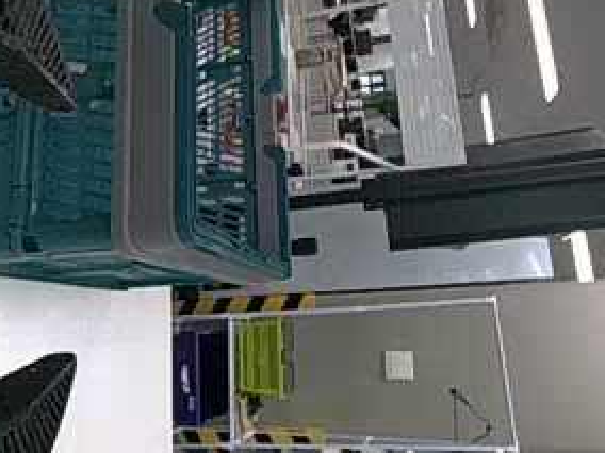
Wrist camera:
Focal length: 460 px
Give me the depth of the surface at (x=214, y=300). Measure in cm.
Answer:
Estimated at 243 cm.
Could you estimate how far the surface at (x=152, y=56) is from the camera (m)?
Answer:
Looks like 0.33 m.
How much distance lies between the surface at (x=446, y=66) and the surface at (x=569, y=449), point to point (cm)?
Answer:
It's about 164 cm.
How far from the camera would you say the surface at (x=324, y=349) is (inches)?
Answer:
I'd estimate 89 in.
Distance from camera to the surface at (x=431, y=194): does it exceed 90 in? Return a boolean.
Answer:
False
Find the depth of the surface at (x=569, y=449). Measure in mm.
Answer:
Depth: 1998 mm.
